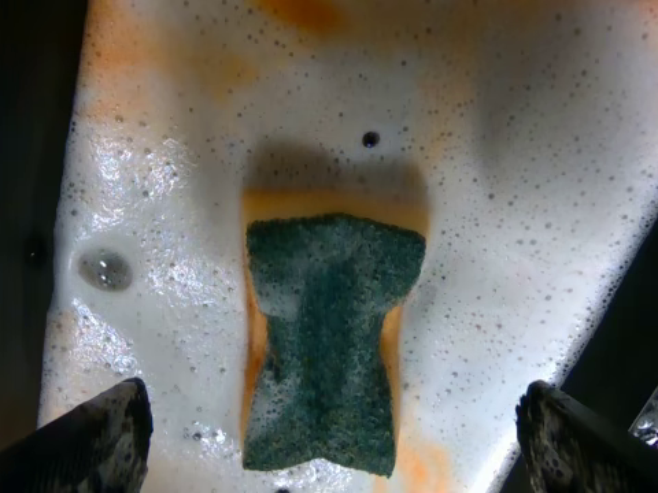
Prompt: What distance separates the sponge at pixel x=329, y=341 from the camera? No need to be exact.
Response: 13 cm.

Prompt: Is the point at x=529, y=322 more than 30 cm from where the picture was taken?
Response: No.

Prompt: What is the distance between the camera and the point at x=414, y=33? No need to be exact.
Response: 12 cm.

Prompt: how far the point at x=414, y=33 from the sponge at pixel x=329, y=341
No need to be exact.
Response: 9 cm.

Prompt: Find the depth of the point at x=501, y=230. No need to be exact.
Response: 14 cm.

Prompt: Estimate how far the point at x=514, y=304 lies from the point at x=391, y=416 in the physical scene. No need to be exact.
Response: 6 cm.

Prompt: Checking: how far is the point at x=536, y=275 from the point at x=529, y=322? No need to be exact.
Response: 2 cm.

